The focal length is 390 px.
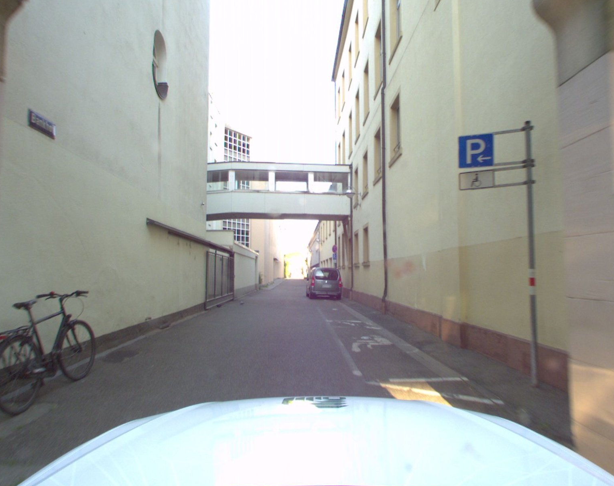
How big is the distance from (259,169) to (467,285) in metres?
15.7

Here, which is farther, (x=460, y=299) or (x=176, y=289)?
(x=176, y=289)

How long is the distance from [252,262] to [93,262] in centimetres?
2199

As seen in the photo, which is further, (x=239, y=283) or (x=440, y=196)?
(x=239, y=283)

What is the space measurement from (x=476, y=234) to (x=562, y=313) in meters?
4.27

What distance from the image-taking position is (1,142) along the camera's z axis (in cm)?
231

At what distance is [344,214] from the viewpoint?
20.8 metres

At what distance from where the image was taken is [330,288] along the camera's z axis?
2159 cm

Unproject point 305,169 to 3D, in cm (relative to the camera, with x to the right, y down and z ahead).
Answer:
(-7, -386, 2091)

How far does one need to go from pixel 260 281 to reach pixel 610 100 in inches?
1244

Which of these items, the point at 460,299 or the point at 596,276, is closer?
the point at 596,276

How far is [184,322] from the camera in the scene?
10447mm

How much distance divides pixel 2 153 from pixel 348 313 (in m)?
13.0

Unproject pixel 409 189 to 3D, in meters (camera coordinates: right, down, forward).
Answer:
(2.68, -1.39, 10.22)

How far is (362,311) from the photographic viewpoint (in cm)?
1463

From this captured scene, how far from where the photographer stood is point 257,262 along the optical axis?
105 feet

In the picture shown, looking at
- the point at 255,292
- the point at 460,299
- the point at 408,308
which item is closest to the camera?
the point at 460,299

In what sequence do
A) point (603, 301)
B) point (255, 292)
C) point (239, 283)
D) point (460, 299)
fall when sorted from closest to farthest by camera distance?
point (603, 301), point (460, 299), point (239, 283), point (255, 292)

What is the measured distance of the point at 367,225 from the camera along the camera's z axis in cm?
1653

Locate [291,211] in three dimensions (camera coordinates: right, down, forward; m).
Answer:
(-0.82, -1.65, 20.70)

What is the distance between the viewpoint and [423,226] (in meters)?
9.04

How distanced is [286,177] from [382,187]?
10678mm

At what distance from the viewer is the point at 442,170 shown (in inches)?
298
